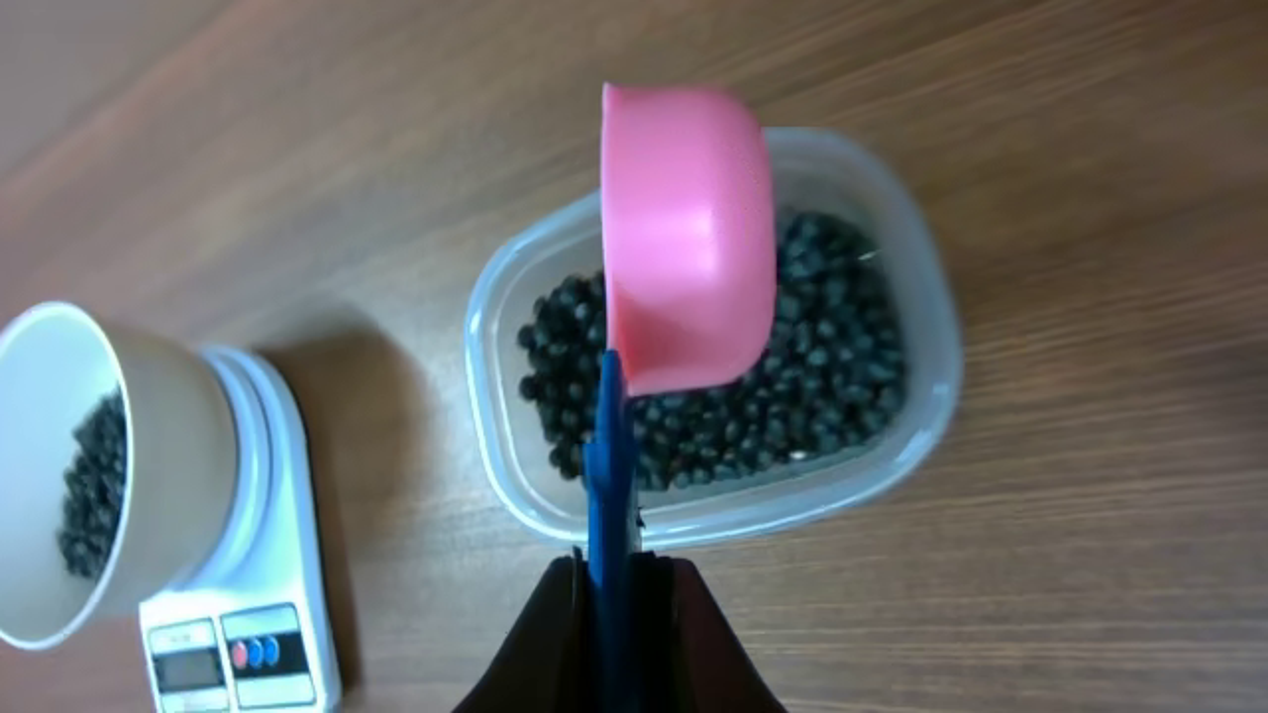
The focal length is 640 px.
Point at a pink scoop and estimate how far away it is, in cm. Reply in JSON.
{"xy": [684, 167], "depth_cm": 12.6}
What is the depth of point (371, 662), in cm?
34.5
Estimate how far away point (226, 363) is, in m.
0.37
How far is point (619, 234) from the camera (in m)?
0.12
